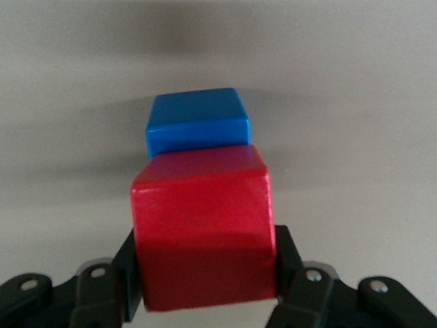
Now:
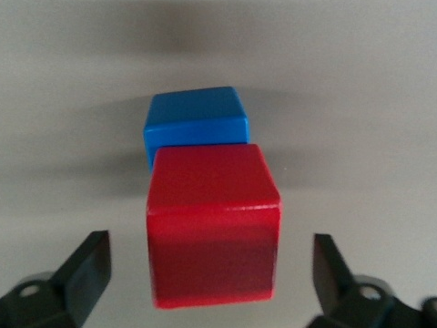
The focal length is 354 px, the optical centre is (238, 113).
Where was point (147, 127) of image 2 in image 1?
[149, 127]
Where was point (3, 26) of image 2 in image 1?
[6, 27]
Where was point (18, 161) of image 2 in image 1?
[20, 161]
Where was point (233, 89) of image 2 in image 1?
[235, 91]
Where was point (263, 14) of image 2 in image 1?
[265, 16]
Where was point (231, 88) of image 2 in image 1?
[233, 90]
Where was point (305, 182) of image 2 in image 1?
[306, 184]
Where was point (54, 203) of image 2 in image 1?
[55, 203]
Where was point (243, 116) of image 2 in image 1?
[245, 117]
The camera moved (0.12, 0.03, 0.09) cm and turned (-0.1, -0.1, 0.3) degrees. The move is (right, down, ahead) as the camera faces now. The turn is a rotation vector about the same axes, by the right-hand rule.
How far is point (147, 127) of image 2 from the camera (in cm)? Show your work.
Match in image 1: (149, 127)
Lens distortion: small
Without the rotation = (149, 127) rotated by (0.1, 0.1, -0.3) degrees = (150, 127)
Parallax in x = 150 - 147 = 3 px, too small to triangulate
Depth ≈ 16.6 cm
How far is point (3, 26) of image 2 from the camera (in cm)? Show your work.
Match in image 1: (6, 27)
Lens distortion: small
Without the rotation = (6, 27) rotated by (0.1, 0.1, -0.3) degrees = (6, 28)
Parallax in x = 6 - 3 = 3 px, too small to triangulate
Depth ≈ 18.1 cm
